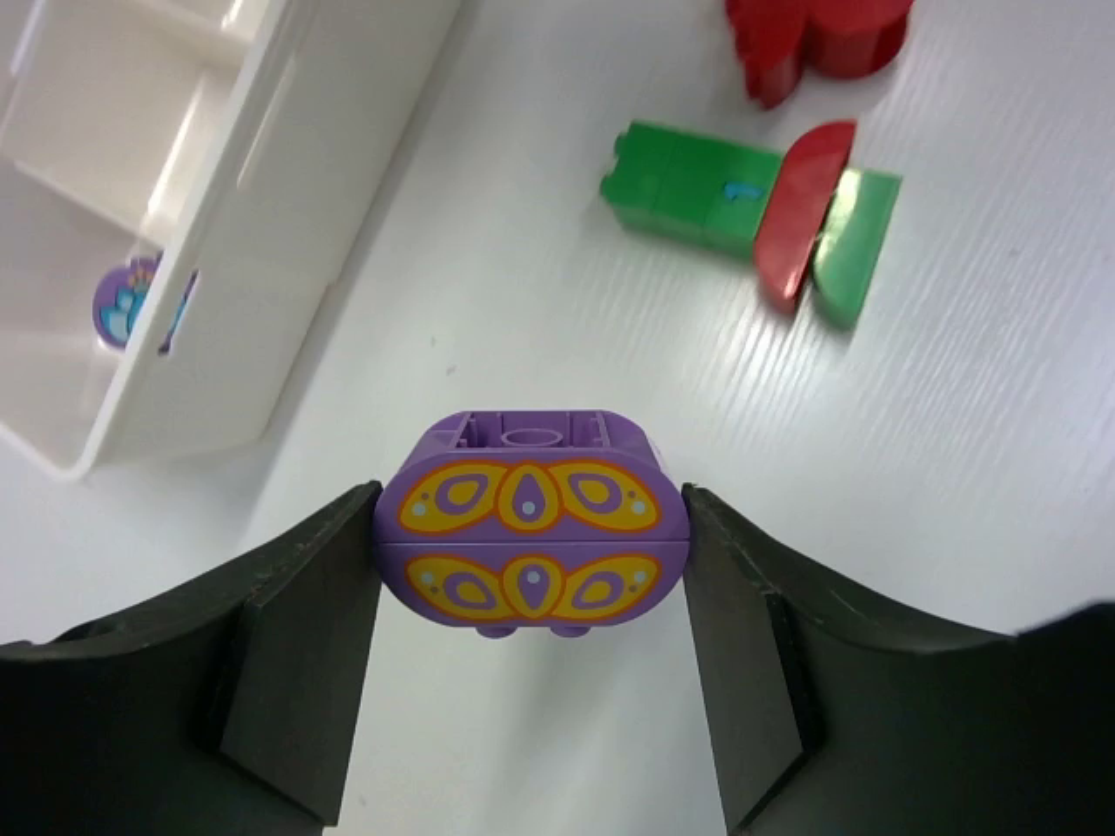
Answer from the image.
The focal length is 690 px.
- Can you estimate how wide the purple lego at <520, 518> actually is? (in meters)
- Probably around 0.061 m.
